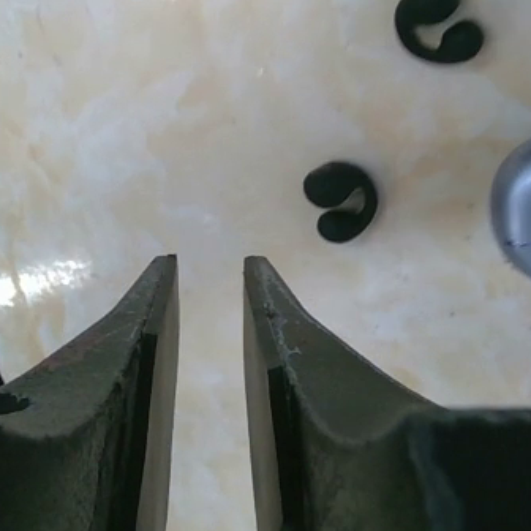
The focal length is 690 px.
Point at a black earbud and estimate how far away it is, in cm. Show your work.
Pixel: (338, 184)
Edge pixels: (331, 163), (356, 235)
Span in pixels = √((356 − 331)² + (235 − 163)²) = 76 px
Physical span ≈ 2.5 cm
Distance from the camera = focal length × physical span / span in pixels = 690 × 2.5 / 76 = 22.7 cm
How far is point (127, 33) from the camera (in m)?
0.238
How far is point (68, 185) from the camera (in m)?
0.264
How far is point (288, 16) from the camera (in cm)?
21.8
